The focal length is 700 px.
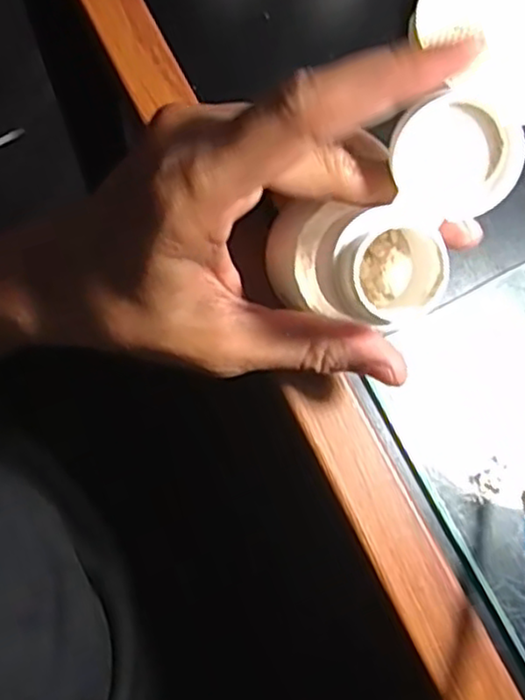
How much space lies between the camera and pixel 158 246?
20.3 centimetres

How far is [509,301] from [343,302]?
0.09 metres

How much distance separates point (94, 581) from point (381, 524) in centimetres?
20.1

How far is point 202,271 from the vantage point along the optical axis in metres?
0.22

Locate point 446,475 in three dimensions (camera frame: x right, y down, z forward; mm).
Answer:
(67, 44, 263)

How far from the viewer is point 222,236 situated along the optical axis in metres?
0.20

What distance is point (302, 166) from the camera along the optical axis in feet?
0.68

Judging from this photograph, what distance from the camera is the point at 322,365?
0.23 meters

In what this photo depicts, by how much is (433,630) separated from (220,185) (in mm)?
166

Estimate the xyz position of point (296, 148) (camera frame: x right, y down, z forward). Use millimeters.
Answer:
(9, -54, 181)

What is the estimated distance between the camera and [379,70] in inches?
6.81

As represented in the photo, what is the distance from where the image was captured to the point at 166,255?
8.05 inches

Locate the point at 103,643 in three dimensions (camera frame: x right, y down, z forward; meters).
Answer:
(-0.086, 0.155, 0.384)

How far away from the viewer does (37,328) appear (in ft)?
0.84

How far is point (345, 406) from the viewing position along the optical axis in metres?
0.26

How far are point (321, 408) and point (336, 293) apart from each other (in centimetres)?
6.0
